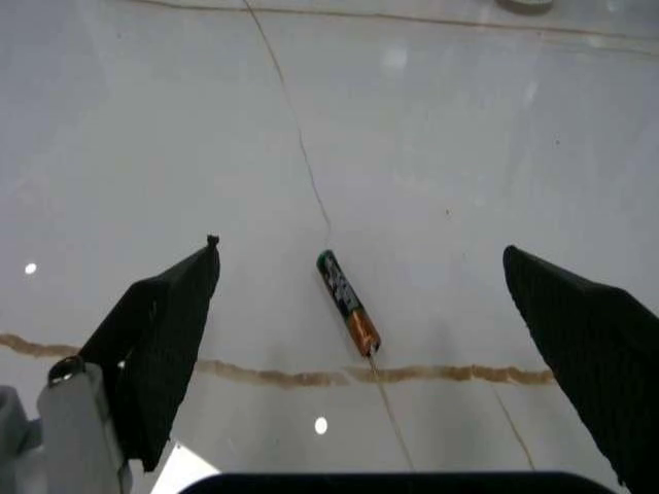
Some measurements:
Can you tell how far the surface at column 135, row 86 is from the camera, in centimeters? 26.9 centimeters
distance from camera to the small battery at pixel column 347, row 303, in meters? 0.154 meters
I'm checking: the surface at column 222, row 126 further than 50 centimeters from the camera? No
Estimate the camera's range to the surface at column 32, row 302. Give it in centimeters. 16.9 centimeters
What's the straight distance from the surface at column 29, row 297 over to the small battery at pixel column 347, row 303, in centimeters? 16.4 centimeters
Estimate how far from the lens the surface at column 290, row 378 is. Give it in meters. 0.144 meters
